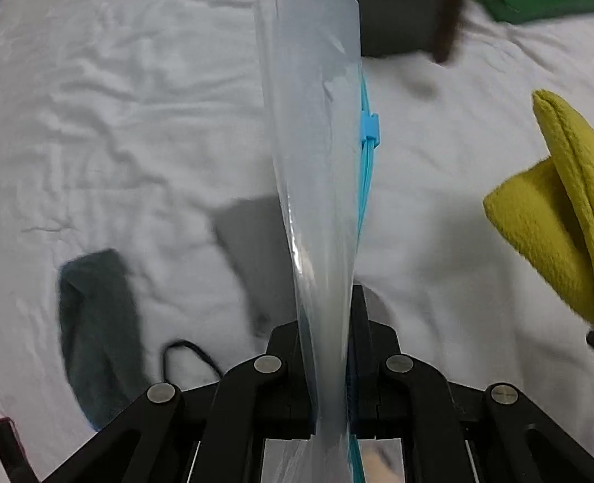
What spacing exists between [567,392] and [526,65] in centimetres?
25.6

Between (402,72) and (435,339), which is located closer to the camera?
(435,339)

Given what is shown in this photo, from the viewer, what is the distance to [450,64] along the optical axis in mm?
224

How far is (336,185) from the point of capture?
4.30 inches

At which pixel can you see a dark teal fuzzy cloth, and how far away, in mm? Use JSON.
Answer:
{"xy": [100, 331], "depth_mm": 217}

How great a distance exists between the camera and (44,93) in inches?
13.31

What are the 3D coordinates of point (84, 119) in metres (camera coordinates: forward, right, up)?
(0.302, -0.230, 0.123)

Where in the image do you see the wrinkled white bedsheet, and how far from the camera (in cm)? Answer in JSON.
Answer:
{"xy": [114, 68], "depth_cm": 30.7}

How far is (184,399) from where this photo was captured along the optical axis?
72 millimetres

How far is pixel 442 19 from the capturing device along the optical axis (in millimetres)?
175

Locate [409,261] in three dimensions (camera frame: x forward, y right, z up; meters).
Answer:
(0.210, 0.070, -0.013)

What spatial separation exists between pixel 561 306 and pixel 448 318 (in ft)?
0.27

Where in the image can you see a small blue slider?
(369, 127)

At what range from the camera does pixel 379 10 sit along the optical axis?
202mm

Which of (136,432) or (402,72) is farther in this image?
(402,72)

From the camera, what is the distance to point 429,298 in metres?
0.20

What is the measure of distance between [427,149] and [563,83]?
0.477ft

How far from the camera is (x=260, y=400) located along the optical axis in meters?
0.07

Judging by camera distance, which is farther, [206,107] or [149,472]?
[206,107]

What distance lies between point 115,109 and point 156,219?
13.7 cm
